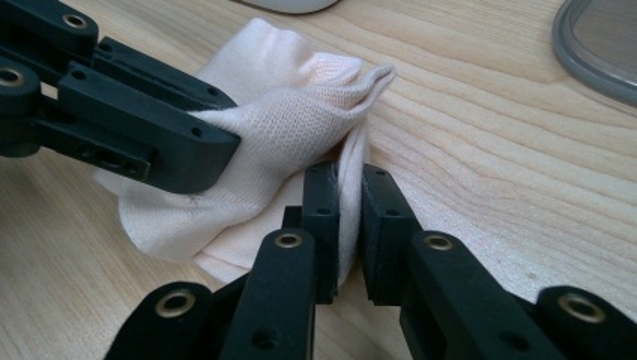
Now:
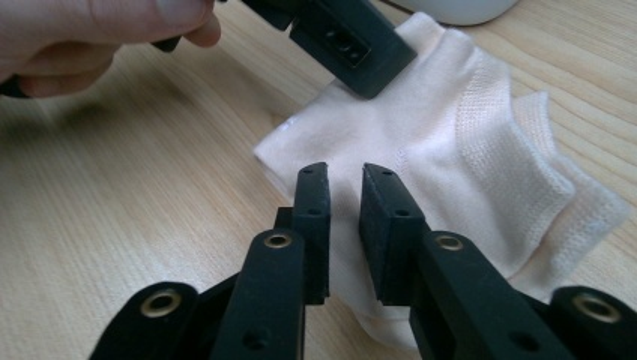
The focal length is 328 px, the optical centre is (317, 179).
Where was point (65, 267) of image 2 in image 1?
out of view
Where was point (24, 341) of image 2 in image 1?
out of view
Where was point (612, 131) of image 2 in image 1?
[429, 86]
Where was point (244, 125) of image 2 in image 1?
hidden
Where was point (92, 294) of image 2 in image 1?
out of view
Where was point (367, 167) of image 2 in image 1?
moved
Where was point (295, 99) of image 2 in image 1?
hidden
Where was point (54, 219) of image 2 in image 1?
out of view
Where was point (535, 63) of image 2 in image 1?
[369, 36]
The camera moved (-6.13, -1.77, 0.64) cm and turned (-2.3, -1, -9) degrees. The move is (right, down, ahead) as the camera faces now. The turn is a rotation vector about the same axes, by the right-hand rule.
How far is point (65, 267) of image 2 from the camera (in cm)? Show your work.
Same point in image 1: out of view, so can't triangulate
Depth ~ 11.9 cm
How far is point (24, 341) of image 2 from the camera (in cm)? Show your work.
Same point in image 1: out of view, so can't triangulate
Depth ~ 10.7 cm
